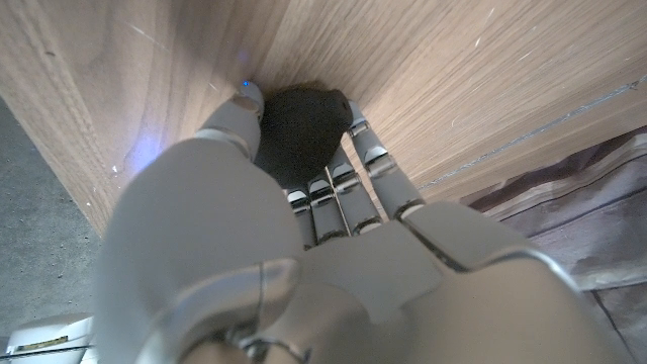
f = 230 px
In this picture, how far from the camera is the surface at 280,124? In millimetres, please. Answer in JSON. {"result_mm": 121}
If I drew a straight line from the surface at 480,181 to the surface at 280,124, how long would it be? In millimetres, please. Answer in JSON. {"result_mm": 509}
Measured from the camera, is the surface at 517,200 farther than the surface at 360,58? Answer in JSON. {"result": true}
Where along the depth axis is the surface at 563,152, counting from the camera? In millimetres, please. Answer in JSON. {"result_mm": 415}
Could you check which is nearer to the camera, the surface at 63,241 or the surface at 527,220? Answer in JSON. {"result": "surface at 527,220"}
Give me the direct distance from the surface at 63,241 to the surface at 527,220. In millimetres, please. Answer in JSON. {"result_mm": 1084}
Depth to the surface at 480,181, please. In millimetres, please. Answer in JSON. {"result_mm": 477}
